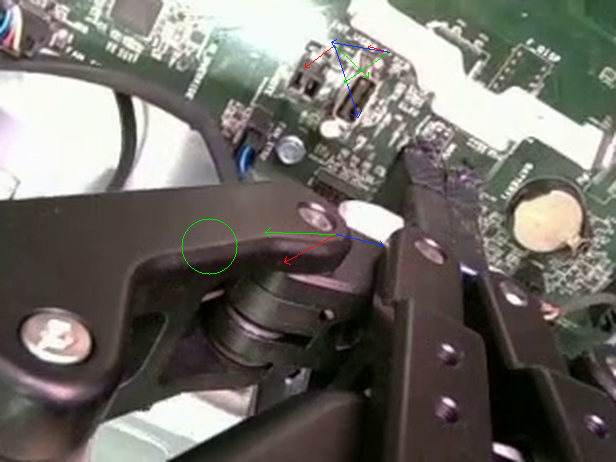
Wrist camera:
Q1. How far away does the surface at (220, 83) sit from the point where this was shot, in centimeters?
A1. 20.6 centimeters

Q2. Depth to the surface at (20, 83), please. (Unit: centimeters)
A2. 22.7 centimeters

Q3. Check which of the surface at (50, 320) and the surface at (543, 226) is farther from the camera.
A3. the surface at (543, 226)

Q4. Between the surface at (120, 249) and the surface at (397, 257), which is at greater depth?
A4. the surface at (397, 257)

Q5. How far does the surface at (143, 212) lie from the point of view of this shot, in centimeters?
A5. 9.7 centimeters

